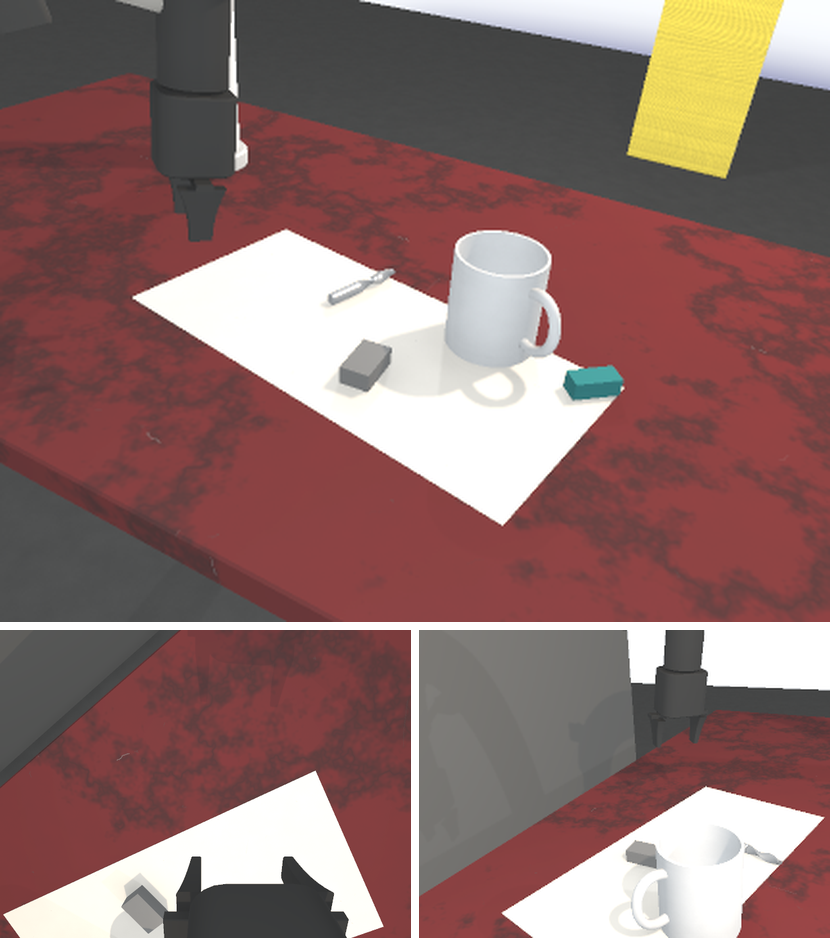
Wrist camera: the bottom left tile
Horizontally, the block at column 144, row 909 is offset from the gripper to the left.
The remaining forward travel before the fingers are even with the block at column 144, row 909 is 85 mm.
